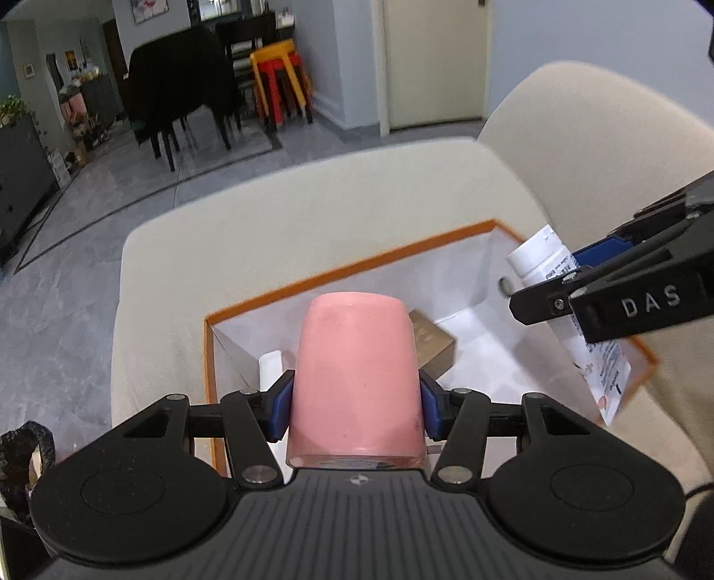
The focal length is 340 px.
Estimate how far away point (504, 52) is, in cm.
60.3
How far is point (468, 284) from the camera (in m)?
0.340
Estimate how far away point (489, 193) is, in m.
0.421
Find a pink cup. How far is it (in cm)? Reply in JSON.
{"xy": [355, 416], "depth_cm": 10.7}
